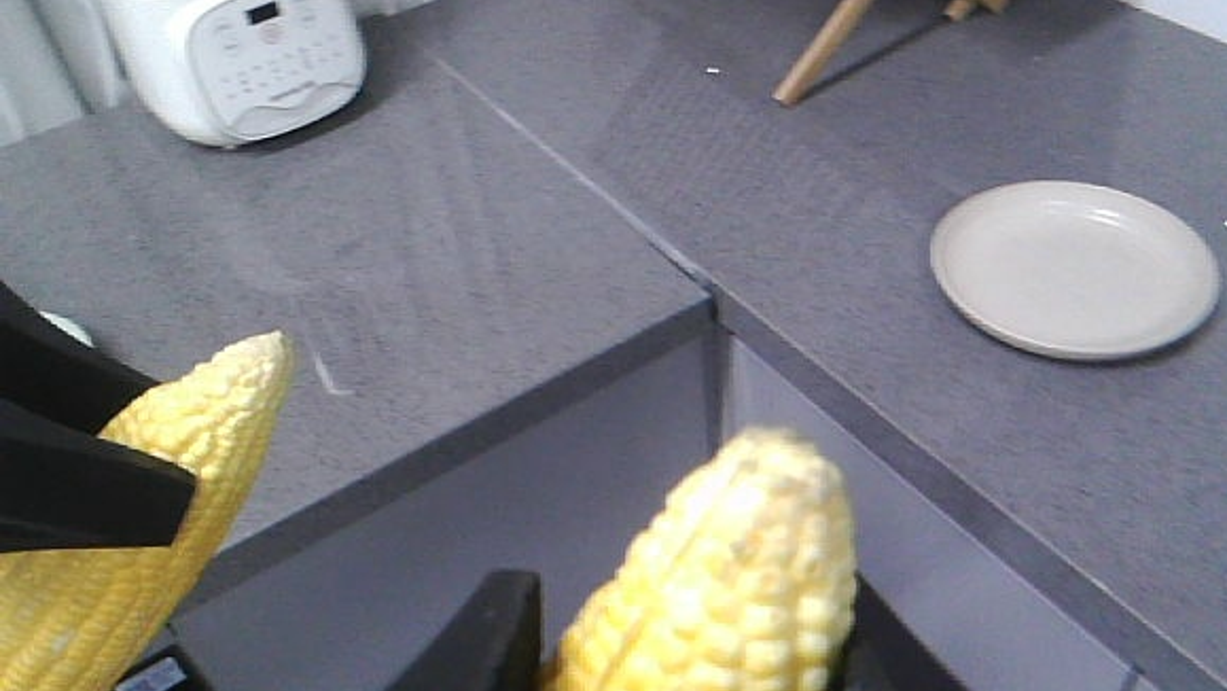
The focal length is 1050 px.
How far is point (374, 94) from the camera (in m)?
1.07
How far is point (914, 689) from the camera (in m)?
0.09
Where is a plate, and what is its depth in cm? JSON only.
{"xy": [1067, 270], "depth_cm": 80.0}
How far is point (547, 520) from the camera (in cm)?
90.0
